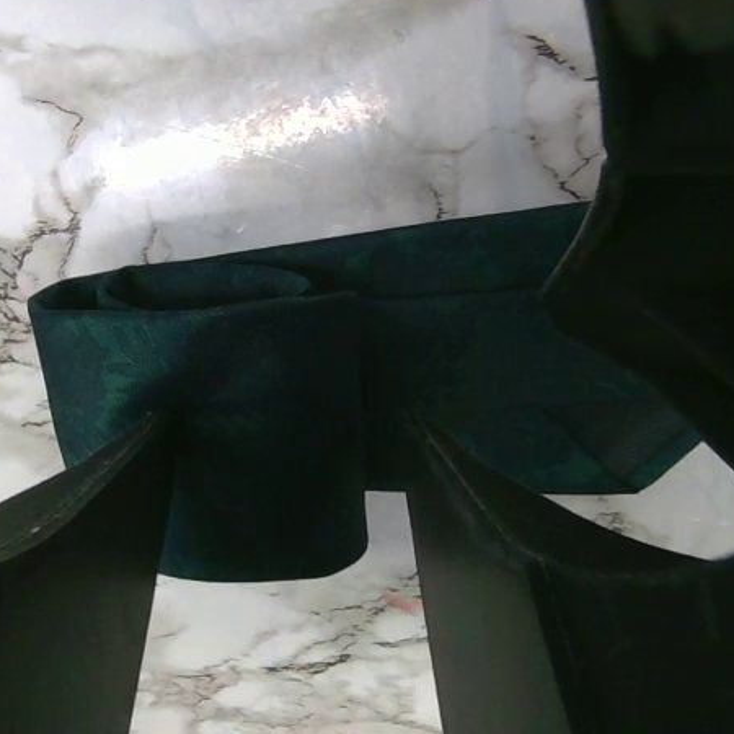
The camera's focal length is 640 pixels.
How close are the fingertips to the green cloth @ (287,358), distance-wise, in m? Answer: 0.021 m.
